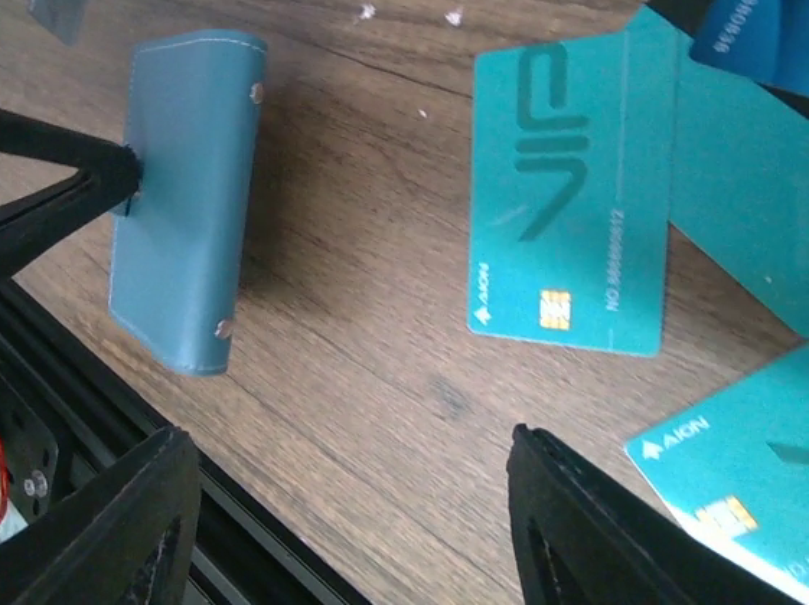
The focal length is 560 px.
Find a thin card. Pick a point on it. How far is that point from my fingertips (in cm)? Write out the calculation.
Where the fingertips would meet: pixel (354, 462), depth ≈ 9.5 cm
Thin card: pixel (573, 128), depth ≈ 15.6 cm
Ahead = object depth − fingertip depth = 15.6 − 9.5 = 6.1 cm
Right of the fingertips ≈ 6.2 cm
Down from the fingertips ≈ -7.1 cm
Distance = √(ahead² + right² + down²) = √(6.1² + 6.2² + (-7.1)²) = 11.2 cm
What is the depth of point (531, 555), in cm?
8.7
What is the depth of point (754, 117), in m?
0.133
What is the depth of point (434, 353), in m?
0.185
